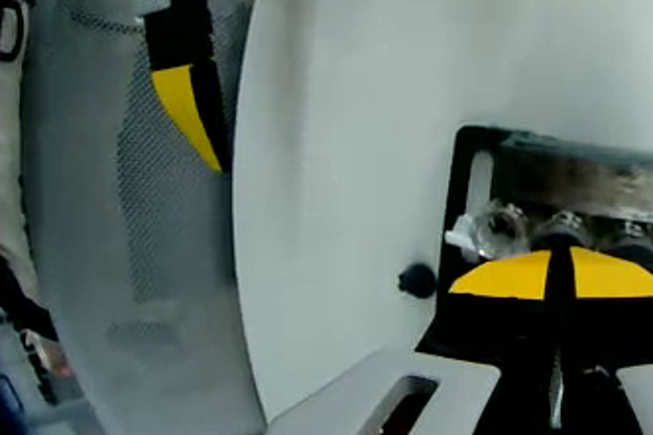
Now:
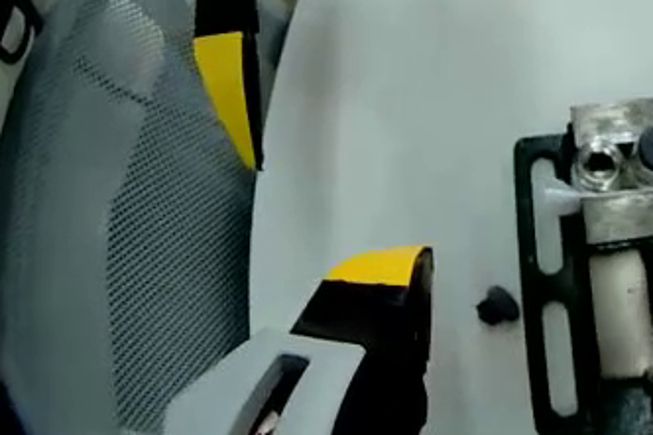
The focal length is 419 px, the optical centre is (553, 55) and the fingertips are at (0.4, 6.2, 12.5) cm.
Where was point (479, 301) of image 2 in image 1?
[401, 272]
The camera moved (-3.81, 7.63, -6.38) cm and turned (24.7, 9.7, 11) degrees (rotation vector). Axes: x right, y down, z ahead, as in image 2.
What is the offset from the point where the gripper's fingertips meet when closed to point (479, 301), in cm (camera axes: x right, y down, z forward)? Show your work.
Match in image 1: (401, 272)
Lens distortion: too large to triangulate
Depth by eye ≈ 17.0 cm
Right of the camera ≈ -3.5 cm
Down from the camera ≈ 11.5 cm
Offset = (right, down, depth) − fingertips = (-3.5, 11.5, 17.0) − (0.4, 6.2, 12.5) = (-3.9, 5.3, 4.5) cm
Between the fingers? no
